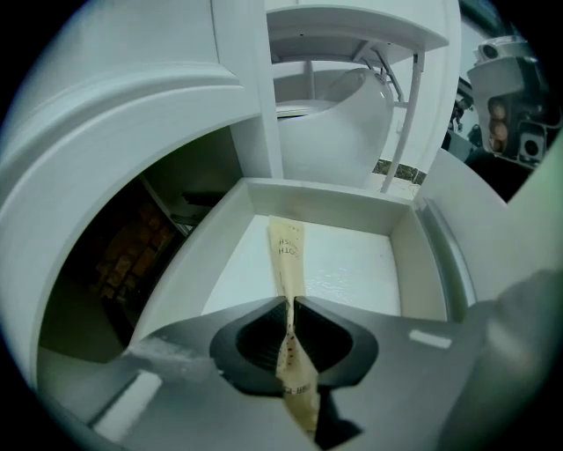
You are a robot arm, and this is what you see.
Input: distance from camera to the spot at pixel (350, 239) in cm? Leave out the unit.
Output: 16.8
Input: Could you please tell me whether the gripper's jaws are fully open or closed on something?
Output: The gripper is closed on something thin.
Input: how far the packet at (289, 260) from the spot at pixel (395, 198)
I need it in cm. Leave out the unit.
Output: 14.8
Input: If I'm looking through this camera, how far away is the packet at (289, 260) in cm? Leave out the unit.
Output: 14.8
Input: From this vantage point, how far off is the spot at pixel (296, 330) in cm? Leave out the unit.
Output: 9.9
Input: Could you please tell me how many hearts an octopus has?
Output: An octopus has three hearts.
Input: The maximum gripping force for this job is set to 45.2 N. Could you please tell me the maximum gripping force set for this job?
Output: 45.2 N
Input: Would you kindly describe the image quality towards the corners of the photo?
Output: The corners are dark and the view is curved, as with a fisheye lens.
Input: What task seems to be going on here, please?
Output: Placing or picking up a packet at a drawer.
